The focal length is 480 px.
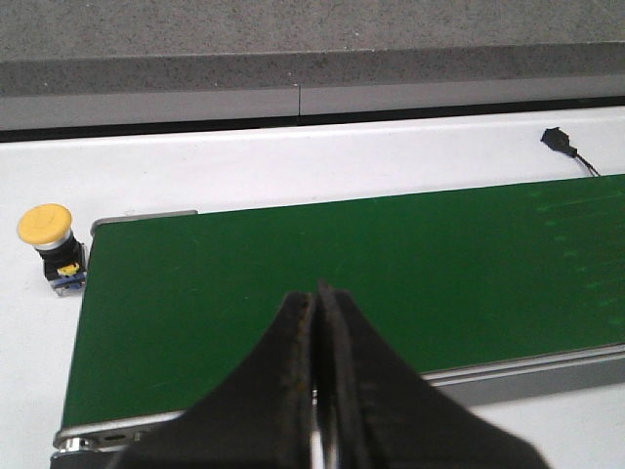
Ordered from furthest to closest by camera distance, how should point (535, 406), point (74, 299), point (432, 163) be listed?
point (432, 163), point (74, 299), point (535, 406)

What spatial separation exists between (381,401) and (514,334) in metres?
0.282

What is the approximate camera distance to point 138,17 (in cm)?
51.3

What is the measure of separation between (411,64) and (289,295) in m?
0.455

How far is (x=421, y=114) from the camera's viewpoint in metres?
0.586

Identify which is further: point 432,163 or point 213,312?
point 432,163

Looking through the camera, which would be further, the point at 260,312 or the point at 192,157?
the point at 192,157

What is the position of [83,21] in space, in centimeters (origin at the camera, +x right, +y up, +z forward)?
(-23.8, 19.8, 50.1)

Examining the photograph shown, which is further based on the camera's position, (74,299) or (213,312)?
(74,299)

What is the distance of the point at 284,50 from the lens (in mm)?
490

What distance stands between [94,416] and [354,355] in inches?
9.75

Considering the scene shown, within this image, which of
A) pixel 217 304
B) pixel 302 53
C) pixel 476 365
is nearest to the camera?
pixel 476 365

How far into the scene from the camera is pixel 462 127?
573mm

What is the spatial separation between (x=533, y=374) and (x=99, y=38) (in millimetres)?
487

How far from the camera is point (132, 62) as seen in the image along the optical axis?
18.63 inches

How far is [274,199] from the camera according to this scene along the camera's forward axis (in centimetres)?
48.5

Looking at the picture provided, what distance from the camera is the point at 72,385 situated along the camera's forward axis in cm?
28.7

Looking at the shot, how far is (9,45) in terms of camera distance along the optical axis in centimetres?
46.9

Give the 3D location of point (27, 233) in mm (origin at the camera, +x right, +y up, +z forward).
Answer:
(-209, -15, 353)

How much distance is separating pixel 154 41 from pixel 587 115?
0.510 metres

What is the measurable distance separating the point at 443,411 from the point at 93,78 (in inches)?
19.97

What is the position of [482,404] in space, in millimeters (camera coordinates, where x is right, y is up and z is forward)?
(125, -140, 355)

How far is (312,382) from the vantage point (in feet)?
0.293
